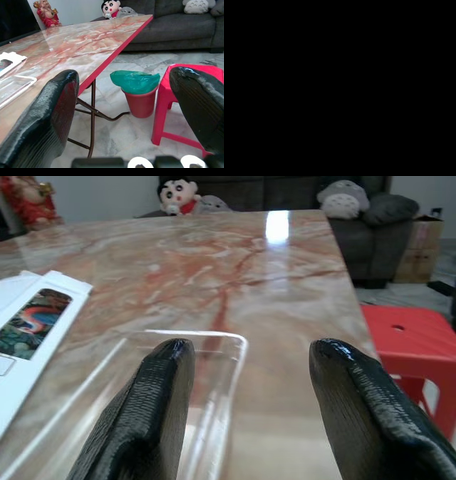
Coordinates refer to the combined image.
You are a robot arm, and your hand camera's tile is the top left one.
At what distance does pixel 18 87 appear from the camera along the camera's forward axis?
33.6 centimetres

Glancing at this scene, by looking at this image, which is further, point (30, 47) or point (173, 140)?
point (173, 140)

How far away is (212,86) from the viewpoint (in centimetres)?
6.4

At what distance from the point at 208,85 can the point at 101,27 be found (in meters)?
0.69

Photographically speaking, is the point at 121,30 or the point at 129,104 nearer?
the point at 121,30

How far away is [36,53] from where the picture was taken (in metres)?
0.55

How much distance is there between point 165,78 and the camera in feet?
2.35

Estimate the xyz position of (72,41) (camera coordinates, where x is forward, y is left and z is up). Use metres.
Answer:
(0.597, 0.164, 0.174)

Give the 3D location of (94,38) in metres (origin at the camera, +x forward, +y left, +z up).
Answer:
(0.562, 0.068, 0.176)

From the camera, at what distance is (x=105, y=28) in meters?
0.66

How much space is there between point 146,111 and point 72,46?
67.1 centimetres

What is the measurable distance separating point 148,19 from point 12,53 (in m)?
0.58

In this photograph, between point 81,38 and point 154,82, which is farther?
point 154,82

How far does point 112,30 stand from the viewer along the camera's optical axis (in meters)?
0.61

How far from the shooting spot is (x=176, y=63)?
1479 mm

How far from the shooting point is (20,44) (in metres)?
0.79

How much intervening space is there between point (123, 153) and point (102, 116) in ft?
0.89
